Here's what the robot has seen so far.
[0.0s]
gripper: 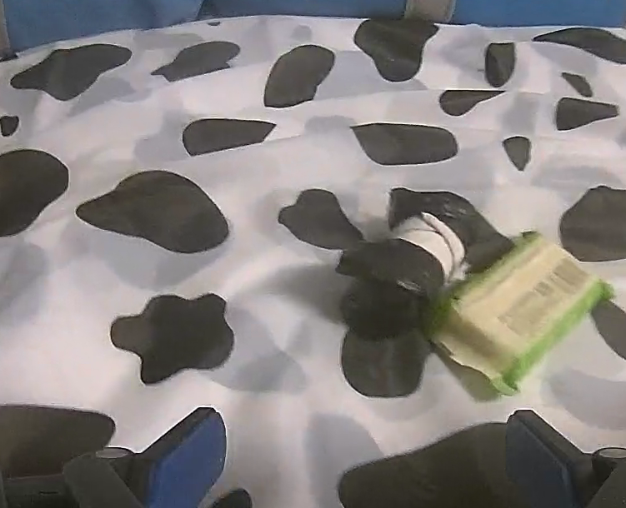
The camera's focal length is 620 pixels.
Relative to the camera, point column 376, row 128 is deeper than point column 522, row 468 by 11.1 inches.
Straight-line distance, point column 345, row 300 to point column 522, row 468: 7.8 inches.
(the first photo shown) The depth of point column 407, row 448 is 10.1 inches.
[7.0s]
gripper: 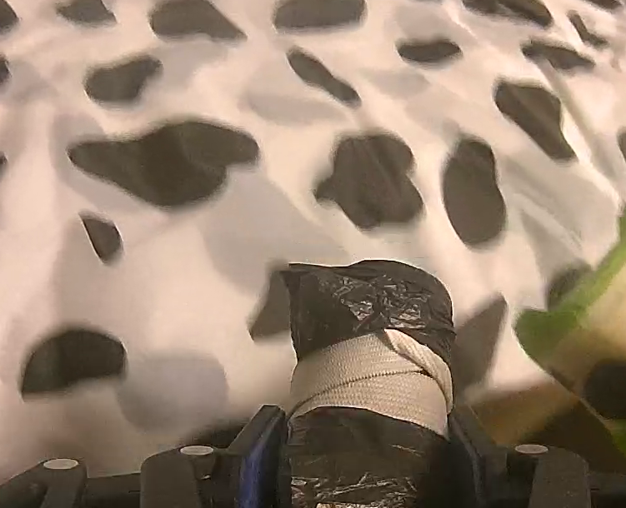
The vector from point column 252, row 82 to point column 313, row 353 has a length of 11.3 inches.
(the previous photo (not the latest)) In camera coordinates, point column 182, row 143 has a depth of 14.8 inches.
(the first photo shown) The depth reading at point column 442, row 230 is 12.1 inches.
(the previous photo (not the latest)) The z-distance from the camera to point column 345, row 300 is 12.4 inches.
